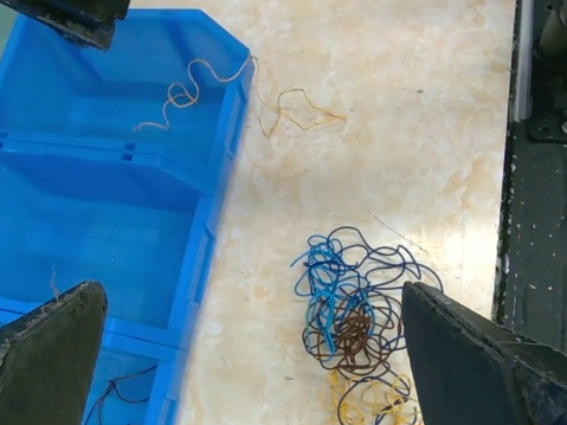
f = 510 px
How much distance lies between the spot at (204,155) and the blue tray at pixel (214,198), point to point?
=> About 91 millimeters apart.
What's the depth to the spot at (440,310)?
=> Looks like 118 millimeters.
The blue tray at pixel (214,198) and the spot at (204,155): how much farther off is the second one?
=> Something like 74 millimeters.
